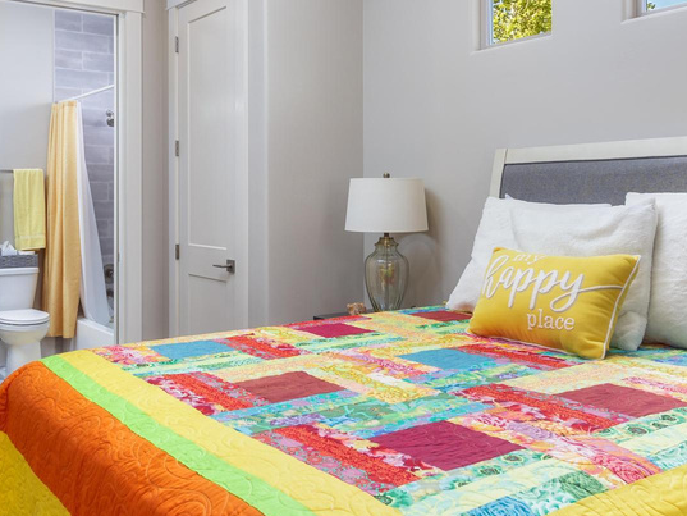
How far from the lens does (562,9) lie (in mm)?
2959

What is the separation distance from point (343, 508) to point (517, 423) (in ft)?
1.62

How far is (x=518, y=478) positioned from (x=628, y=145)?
1.90 meters

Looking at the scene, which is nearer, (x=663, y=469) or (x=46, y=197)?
(x=663, y=469)

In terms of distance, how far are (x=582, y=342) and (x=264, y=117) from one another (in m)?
2.00

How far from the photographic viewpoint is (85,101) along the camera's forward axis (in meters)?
5.55

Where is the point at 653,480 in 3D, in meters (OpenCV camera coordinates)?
(0.46, 0.33, 1.16)

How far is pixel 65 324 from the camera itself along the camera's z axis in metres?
5.39

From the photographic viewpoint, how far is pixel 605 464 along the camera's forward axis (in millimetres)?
1185

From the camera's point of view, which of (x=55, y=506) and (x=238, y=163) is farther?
(x=238, y=163)

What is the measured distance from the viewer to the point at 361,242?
153 inches

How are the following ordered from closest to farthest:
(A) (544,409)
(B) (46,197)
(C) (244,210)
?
1. (A) (544,409)
2. (C) (244,210)
3. (B) (46,197)

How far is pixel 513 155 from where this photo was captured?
3.07 meters

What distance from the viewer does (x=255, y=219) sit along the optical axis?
358cm

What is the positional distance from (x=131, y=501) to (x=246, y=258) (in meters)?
2.50

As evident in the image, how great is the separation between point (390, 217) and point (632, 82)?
1100 mm

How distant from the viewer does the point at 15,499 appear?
1613mm

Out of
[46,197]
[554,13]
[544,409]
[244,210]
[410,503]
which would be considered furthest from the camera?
[46,197]

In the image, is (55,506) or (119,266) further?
(119,266)

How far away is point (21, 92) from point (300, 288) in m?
3.25

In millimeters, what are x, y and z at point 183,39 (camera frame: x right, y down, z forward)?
(-891, -1216, 4041)

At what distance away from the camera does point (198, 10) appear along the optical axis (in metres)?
3.89

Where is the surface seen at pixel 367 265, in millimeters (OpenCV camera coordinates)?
(109, 33, 3569)
